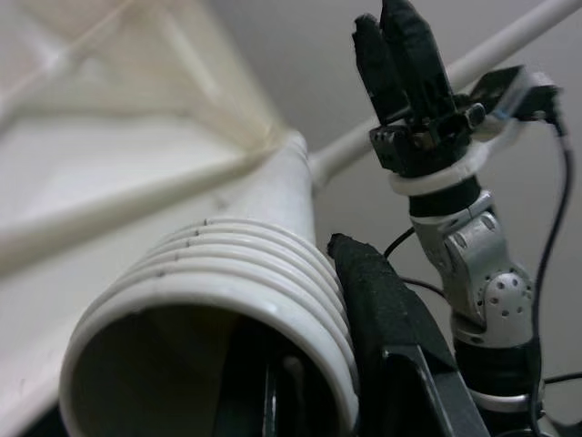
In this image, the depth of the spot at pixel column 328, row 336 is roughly 5.7 cm.
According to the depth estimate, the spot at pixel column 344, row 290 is 7.2 cm from the camera.
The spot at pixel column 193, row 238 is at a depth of 6.4 cm.
